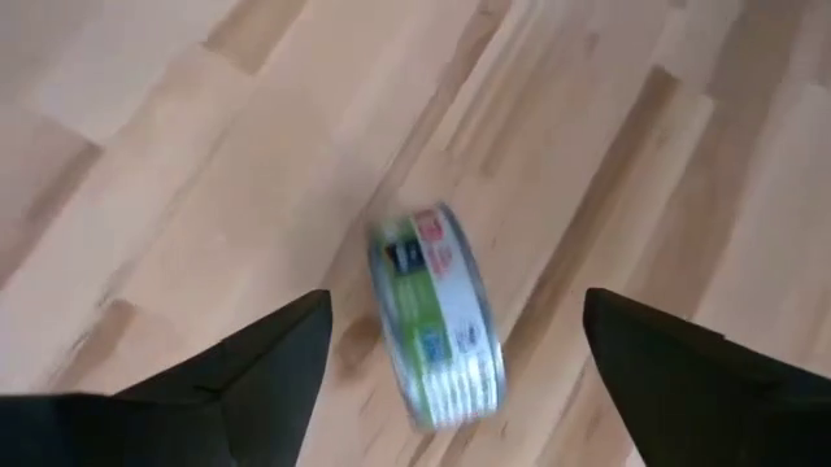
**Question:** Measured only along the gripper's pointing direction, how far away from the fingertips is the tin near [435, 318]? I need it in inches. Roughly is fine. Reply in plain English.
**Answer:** 1in forward.

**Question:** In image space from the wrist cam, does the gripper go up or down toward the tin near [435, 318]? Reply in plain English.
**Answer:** It's down.

